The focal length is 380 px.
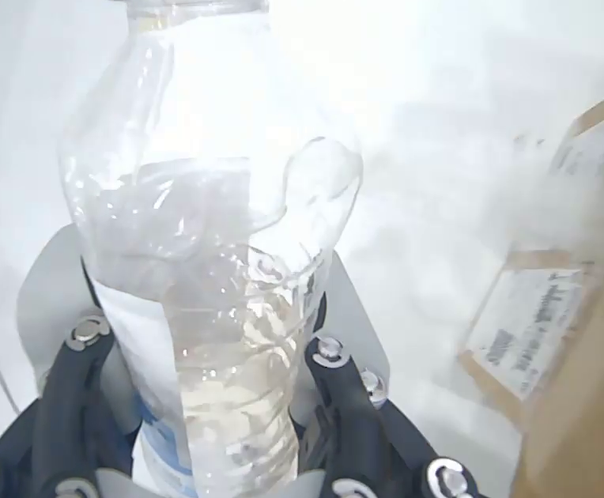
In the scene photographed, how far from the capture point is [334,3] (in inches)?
15.73

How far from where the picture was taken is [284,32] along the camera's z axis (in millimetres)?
406

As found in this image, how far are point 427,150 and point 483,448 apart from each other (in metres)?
0.283

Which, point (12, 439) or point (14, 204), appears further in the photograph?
point (14, 204)

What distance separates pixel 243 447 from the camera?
10.2cm

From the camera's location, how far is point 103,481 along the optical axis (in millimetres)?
55

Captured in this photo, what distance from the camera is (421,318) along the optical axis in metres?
0.388

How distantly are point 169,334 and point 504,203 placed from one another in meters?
0.372

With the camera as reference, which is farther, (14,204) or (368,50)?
(14,204)

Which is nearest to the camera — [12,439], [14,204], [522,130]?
[12,439]

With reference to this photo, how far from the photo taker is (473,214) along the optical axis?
0.384 metres

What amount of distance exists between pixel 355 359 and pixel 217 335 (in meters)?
0.037

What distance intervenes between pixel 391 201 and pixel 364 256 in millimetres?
58

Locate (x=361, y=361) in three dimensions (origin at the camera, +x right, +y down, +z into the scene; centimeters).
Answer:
(1.4, 2.8, 9.7)

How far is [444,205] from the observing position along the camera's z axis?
38.6 centimetres

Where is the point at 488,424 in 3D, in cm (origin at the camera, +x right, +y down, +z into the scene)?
(17.1, 16.2, 38.1)

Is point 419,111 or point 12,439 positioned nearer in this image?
point 12,439

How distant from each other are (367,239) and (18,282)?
123.6 centimetres

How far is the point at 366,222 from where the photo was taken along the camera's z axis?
39.5 centimetres

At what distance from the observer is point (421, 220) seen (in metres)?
0.389

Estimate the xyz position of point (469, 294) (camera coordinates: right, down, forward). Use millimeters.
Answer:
(151, 42, 383)

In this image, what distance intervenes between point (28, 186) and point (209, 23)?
4.513 ft

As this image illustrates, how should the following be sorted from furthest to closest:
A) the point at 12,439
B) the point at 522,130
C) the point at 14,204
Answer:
1. the point at 14,204
2. the point at 522,130
3. the point at 12,439
